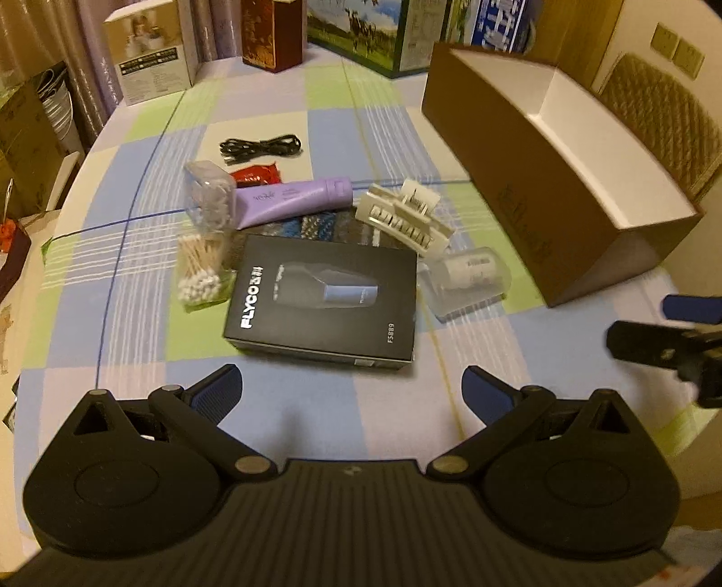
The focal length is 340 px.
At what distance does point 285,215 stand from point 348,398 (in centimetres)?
16.5

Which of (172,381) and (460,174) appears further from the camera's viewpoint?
(460,174)

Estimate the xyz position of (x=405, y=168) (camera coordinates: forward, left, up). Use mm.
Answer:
(370, -61, 137)

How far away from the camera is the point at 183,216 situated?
0.317 metres

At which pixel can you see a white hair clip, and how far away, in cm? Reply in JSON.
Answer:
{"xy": [403, 216], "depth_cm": 27.7}

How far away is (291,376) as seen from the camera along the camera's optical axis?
237 mm

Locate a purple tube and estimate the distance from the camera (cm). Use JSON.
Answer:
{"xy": [293, 198], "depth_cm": 28.6}

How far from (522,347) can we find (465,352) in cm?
5.5

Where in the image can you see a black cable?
(259, 148)

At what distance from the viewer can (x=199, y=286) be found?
0.251m

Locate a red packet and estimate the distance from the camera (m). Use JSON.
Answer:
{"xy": [254, 175], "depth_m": 0.314}

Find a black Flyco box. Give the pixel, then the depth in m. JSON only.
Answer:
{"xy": [323, 297], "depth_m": 0.217}

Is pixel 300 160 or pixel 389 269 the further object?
pixel 300 160

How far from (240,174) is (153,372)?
205 millimetres

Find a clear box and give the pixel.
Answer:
[211,198]

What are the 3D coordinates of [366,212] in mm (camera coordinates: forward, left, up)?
(291, -12, 65)

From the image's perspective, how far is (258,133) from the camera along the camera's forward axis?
0.394 meters

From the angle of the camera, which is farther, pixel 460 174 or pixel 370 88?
pixel 370 88

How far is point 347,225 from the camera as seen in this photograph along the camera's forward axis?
0.295m

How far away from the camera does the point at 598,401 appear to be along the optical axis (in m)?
0.072

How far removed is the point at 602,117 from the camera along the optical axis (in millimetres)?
344

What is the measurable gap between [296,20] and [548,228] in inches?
20.15

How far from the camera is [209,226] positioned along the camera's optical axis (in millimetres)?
269
